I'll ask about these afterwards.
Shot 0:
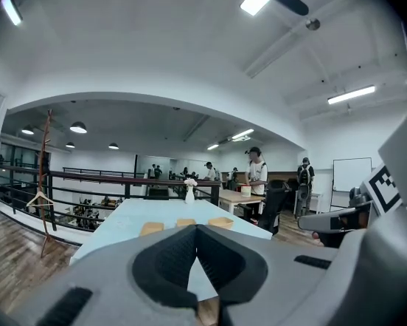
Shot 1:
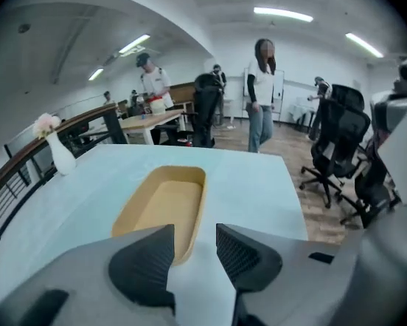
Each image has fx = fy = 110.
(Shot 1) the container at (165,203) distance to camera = 0.18 m
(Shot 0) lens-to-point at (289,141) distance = 2.65 m
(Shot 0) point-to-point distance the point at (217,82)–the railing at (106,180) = 2.34 m
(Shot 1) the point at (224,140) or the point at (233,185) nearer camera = The point at (233,185)
